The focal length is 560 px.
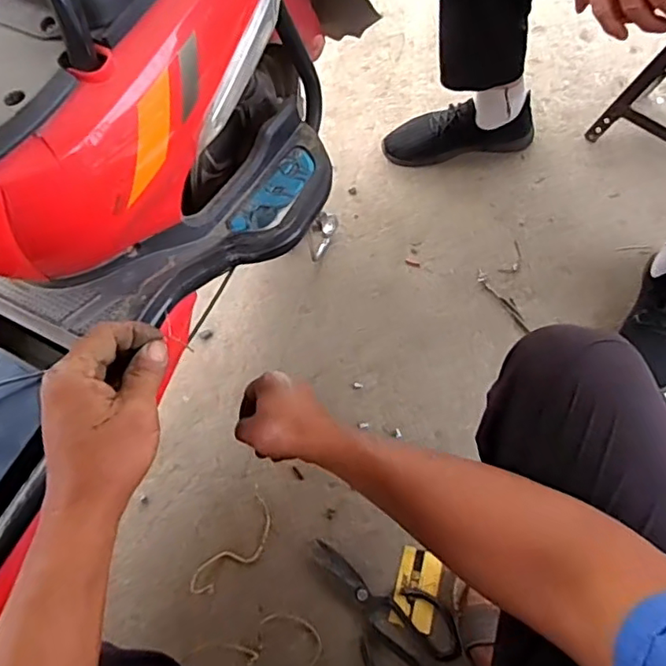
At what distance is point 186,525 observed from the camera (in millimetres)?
752

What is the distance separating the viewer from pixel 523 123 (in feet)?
3.193

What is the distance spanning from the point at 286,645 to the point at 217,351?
0.399 metres

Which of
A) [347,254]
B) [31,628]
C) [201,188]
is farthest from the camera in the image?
[347,254]

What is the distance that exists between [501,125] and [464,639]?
76.9 cm

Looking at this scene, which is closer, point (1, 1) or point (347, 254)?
point (1, 1)

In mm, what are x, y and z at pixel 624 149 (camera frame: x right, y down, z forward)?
(531, -335, 999)

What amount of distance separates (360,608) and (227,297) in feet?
1.603

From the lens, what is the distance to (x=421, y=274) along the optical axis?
0.913 m

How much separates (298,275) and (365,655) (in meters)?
0.532

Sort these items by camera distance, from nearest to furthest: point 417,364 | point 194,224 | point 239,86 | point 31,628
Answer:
point 31,628, point 239,86, point 194,224, point 417,364

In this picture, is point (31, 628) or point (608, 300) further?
point (608, 300)

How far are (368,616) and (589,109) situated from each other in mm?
963

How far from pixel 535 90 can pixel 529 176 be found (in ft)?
0.718

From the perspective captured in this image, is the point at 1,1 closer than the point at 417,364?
Yes

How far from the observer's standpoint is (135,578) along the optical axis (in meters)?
0.728

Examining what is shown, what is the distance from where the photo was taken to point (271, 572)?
0.724 meters

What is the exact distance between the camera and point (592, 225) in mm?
953

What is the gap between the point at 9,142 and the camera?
36.3 cm

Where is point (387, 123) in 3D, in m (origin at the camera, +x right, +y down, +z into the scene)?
(0.107, -0.409, 1.063)

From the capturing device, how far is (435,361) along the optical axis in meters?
0.841

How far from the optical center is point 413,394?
0.821 metres

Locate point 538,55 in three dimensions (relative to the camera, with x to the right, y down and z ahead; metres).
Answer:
(0.438, -0.594, 1.154)
